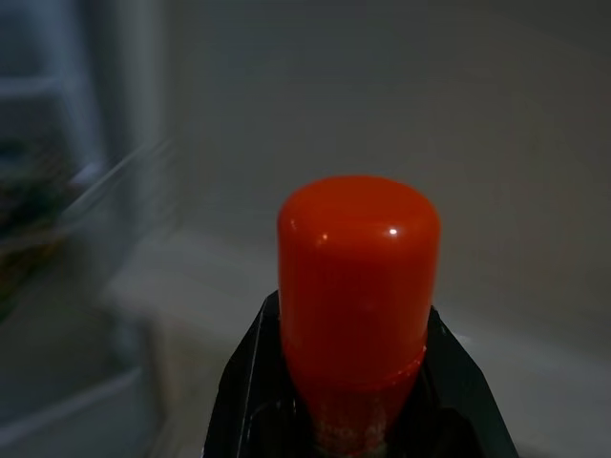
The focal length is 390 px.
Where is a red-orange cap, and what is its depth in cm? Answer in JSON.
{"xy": [359, 236], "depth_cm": 5.7}
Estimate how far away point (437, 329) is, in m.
0.07
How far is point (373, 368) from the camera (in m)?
0.06
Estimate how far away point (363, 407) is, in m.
0.06
